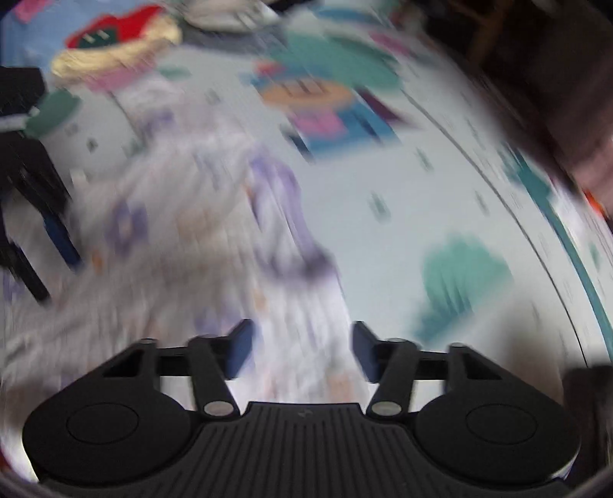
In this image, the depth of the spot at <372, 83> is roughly 19.1in.
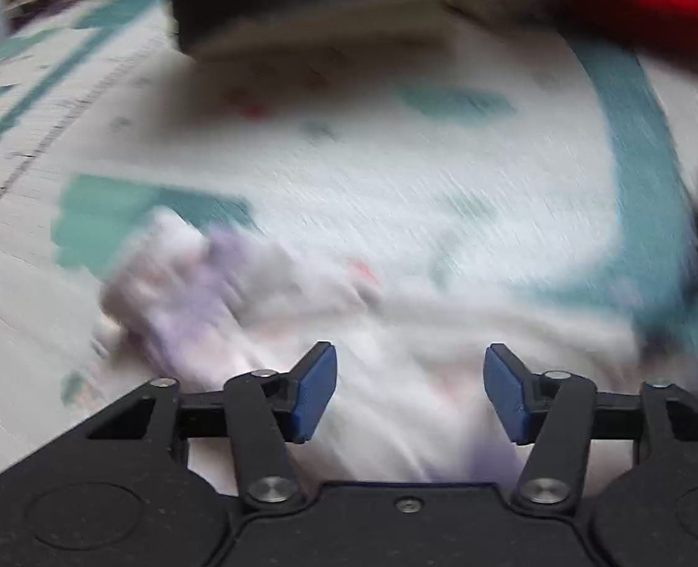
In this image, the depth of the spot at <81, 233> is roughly 13.3in.
